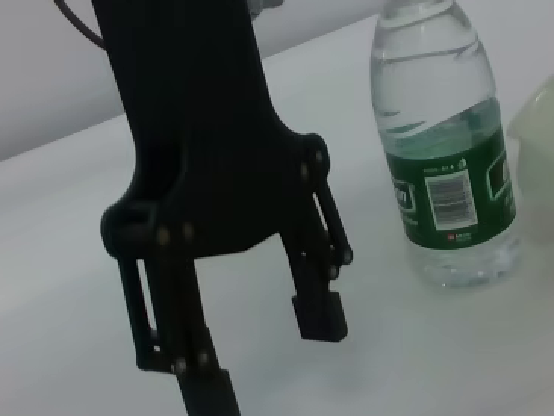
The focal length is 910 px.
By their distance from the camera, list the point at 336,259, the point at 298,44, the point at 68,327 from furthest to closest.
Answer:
the point at 298,44, the point at 68,327, the point at 336,259

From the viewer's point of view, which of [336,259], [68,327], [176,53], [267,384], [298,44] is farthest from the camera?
[298,44]

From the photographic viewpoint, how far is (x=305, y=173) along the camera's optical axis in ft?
1.152

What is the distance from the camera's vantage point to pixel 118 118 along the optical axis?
33.82 inches

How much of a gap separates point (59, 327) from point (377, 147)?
0.254 m

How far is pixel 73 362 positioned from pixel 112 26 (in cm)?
26.8

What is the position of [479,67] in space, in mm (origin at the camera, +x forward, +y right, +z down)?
(431, 94, -66)

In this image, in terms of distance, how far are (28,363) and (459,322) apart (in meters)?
0.254

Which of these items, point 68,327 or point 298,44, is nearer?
point 68,327

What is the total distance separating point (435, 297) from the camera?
0.483 meters

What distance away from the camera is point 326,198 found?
369 mm

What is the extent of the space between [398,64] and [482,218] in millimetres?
88

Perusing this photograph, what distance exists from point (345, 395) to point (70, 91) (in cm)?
53.3

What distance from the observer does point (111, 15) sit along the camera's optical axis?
31.2 cm

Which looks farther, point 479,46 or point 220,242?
point 479,46

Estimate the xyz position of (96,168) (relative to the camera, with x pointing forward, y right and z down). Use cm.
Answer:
(76.8, -15.0, -3.3)

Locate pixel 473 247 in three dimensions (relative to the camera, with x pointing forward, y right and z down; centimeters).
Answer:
(46.1, 9.9, 2.0)

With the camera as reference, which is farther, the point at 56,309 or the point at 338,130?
the point at 338,130

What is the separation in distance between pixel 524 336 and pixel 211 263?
8.59 inches

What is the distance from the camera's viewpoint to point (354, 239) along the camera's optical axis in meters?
0.557

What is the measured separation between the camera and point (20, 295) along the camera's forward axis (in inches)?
24.20

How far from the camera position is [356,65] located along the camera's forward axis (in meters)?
0.803

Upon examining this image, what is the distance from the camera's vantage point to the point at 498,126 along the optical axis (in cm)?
44.8
